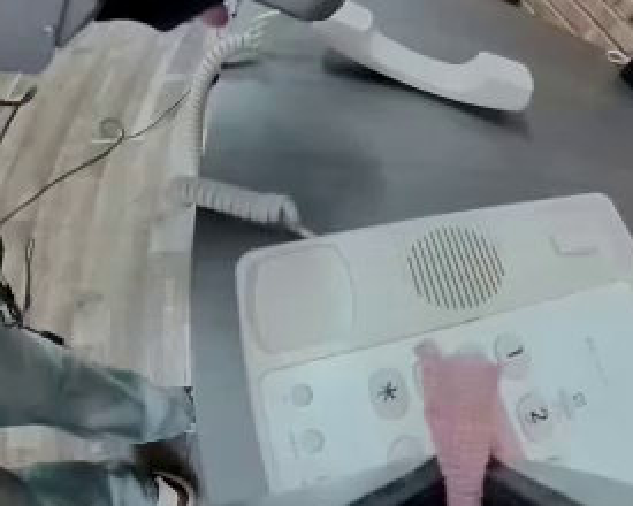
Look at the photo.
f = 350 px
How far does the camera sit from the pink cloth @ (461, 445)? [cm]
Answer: It's about 8.5 cm away.
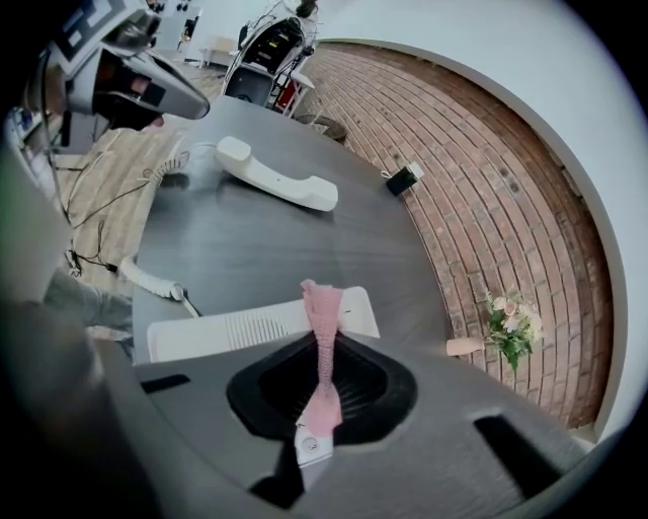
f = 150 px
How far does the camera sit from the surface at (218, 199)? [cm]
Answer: It's about 17.2 cm away.
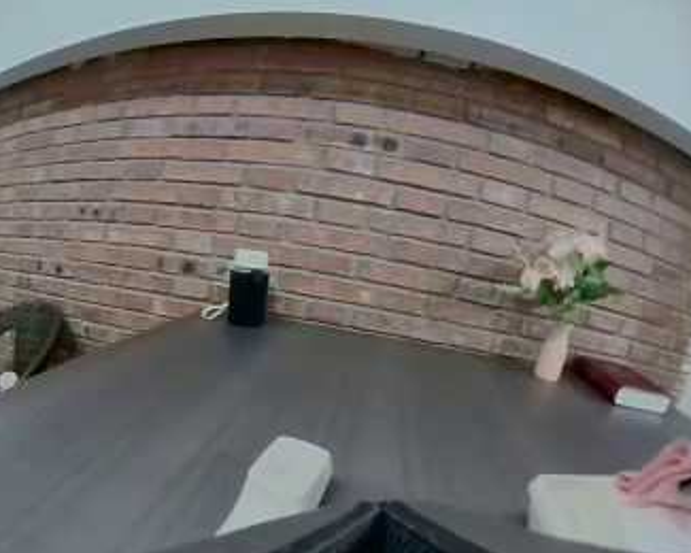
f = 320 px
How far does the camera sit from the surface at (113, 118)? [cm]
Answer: It's about 81.4 cm away.
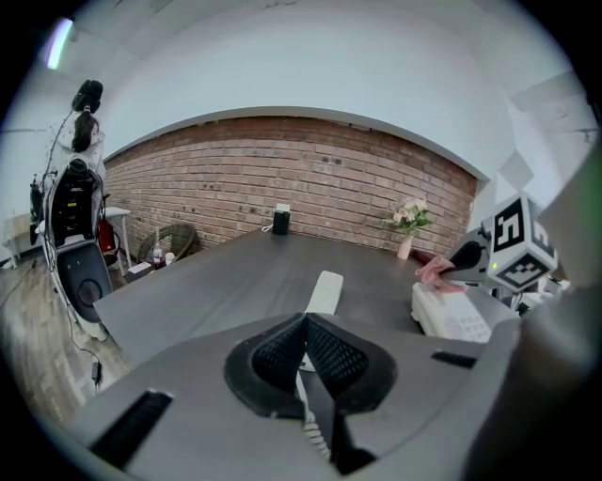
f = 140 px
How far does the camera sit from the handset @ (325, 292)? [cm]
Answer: It's about 24.1 cm away.
